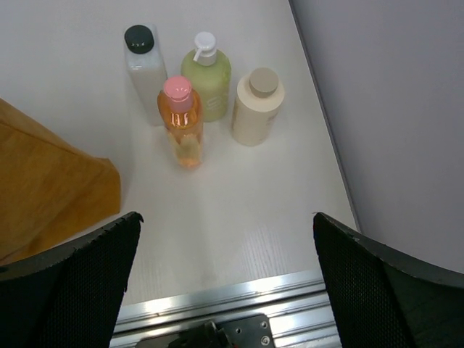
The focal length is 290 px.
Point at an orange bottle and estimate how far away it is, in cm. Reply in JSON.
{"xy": [179, 104], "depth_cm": 31.8}
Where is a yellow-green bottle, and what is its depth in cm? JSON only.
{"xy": [205, 64], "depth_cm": 40.0}
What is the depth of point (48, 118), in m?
0.504
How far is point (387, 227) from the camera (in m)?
0.461
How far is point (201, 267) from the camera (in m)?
0.455
